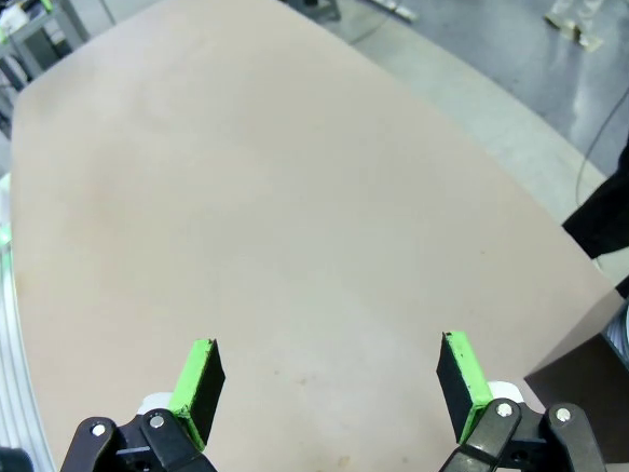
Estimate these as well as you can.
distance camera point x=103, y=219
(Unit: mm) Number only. 460
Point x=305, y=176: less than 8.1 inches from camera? No.
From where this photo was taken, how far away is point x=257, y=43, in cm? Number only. 59.5
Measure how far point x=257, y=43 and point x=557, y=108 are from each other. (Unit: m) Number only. 1.649
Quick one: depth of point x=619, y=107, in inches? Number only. 61.3
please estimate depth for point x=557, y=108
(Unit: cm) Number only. 159.7
